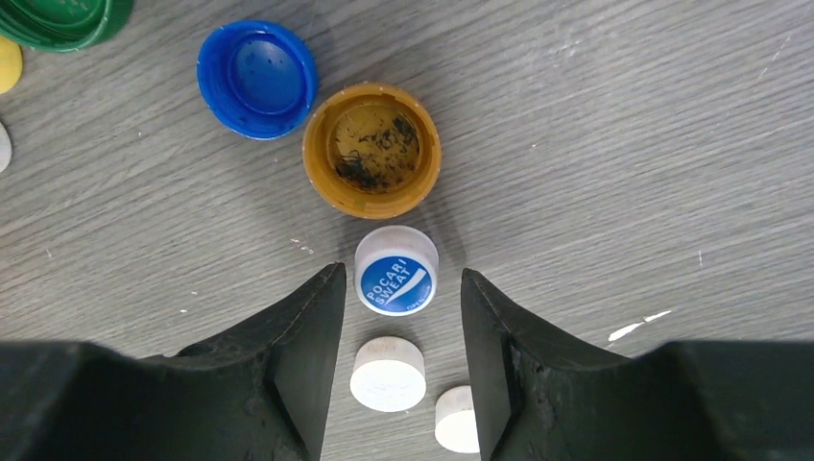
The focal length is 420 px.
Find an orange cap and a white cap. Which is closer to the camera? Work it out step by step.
Orange cap: at (371, 141), depth ≈ 13.1 cm
White cap: at (388, 383), depth ≈ 16.9 cm
Compare the depths: 13.1 < 16.9
Closer: orange cap
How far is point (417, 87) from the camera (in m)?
0.124
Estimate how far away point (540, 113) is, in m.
0.128
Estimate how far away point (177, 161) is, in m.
0.136
